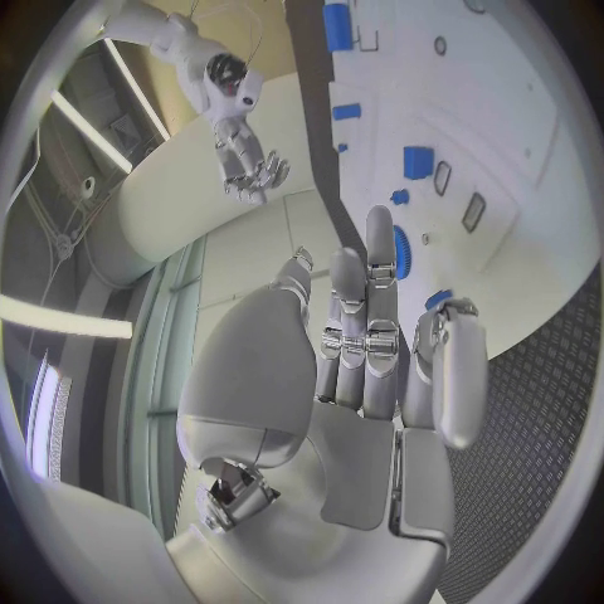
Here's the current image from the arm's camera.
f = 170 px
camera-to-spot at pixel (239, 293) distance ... 115.6 centimeters
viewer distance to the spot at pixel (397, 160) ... 14.7 centimeters
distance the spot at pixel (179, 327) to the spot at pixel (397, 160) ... 160.3 centimeters
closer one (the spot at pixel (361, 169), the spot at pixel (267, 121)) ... the spot at pixel (361, 169)
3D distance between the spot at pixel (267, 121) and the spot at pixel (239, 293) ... 98.6 centimeters
